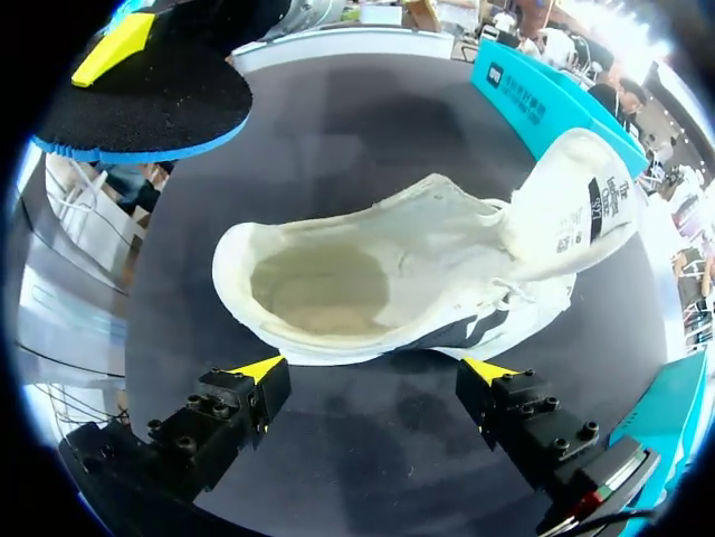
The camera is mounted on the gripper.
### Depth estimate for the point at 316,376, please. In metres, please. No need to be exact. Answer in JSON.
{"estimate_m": 0.18}

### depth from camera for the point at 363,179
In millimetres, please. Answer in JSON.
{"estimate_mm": 257}

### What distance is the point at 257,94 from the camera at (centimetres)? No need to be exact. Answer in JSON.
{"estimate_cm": 37}

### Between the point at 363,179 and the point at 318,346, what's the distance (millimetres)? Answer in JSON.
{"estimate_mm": 207}

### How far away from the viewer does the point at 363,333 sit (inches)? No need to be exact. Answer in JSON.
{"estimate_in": 7}

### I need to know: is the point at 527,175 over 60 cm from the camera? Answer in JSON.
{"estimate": false}

